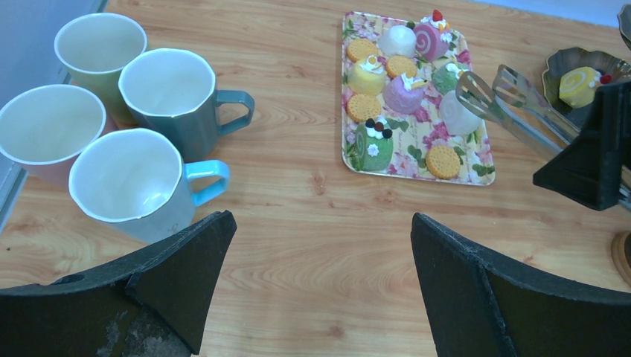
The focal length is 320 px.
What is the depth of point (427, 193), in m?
0.422
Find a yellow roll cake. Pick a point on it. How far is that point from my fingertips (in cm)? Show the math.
Where the fingertips would meet: pixel (318, 219), depth ≈ 14.9 cm
Yellow roll cake: pixel (580, 75), depth ≈ 50.7 cm
Ahead = object depth − fingertip depth = 50.7 − 14.9 = 35.8 cm
Right of the fingertips ≈ 41.4 cm
Down from the fingertips ≈ -18.7 cm
Straight-line distance = √(ahead² + right² + down²) = √(35.8² + 41.4² + (-18.7)²) = 57.8 cm
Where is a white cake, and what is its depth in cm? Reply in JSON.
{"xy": [455, 115], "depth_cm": 44.2}
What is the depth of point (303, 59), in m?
0.484
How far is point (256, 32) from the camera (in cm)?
49.2
